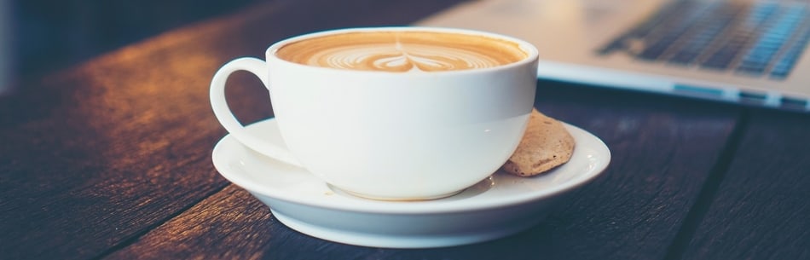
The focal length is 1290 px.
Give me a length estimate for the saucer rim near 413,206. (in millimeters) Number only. 142
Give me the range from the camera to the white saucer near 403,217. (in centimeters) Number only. 47.9
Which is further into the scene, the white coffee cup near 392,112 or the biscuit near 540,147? biscuit
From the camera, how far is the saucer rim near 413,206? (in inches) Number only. 18.5
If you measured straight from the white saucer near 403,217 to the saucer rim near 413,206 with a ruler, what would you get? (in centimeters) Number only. 1.1
